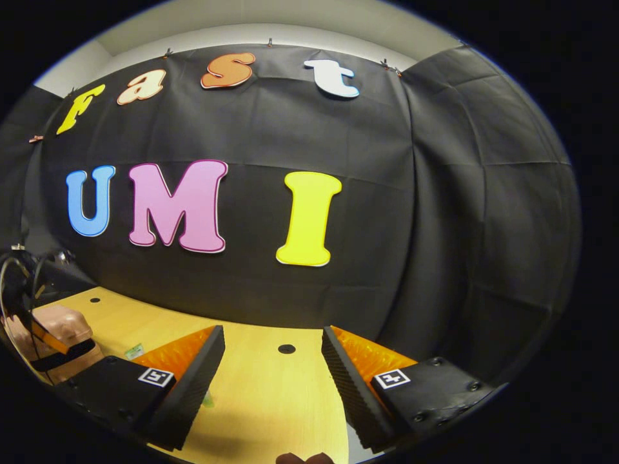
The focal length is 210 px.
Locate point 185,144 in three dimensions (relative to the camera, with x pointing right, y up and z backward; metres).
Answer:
(-0.365, 0.313, -0.496)

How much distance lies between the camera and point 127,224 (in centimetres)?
49.6

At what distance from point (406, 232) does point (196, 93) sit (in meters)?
0.906

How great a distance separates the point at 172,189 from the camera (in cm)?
50.8

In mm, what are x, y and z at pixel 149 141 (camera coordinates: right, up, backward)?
(-507, 355, -467)

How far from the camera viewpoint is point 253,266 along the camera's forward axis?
58.9cm

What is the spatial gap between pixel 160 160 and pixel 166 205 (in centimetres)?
17.2

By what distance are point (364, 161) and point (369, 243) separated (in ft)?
0.963

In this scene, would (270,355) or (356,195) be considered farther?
(356,195)

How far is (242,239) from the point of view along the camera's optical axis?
57.0cm

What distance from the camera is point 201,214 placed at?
0.535 m

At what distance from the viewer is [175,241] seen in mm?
537

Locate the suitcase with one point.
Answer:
(59, 332)

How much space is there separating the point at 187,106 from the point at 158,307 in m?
0.868

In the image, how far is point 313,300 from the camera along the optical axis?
64.1cm

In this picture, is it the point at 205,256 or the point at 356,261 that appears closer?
the point at 205,256

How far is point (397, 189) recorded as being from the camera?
0.636 meters
